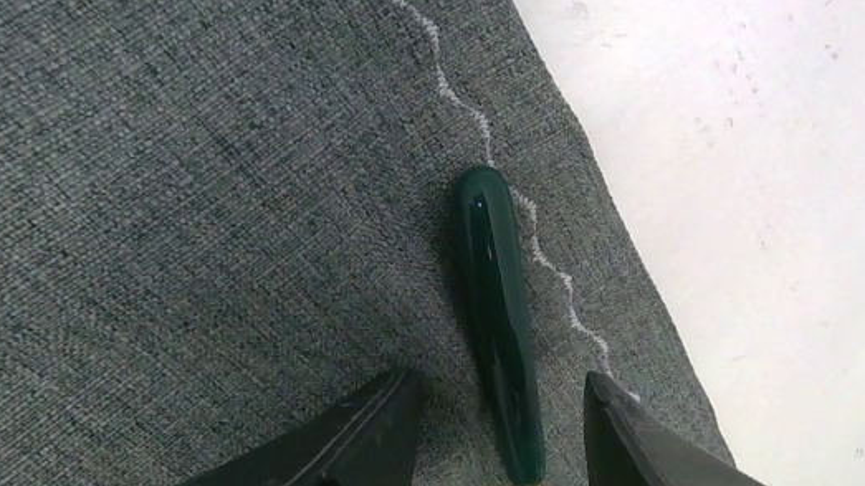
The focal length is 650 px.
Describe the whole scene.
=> A glossy, dark green, elongated object with a rounded end lies on a dark grey woven surface, over a pale squiggly line. A plain white surface is visible to the right of the fabric's edge. Two black gripper fingers reach in from the bottom, one on either side of the object.
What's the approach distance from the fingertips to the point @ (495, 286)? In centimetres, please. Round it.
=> Roughly 1cm ahead of the tips.
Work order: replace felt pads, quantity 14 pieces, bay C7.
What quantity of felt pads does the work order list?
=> 14 pieces
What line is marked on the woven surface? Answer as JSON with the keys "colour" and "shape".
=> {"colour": "white", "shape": "wavy"}
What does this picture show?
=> A slim, shiny dark green object rests on grey woven fabric between two black gripper fingers.
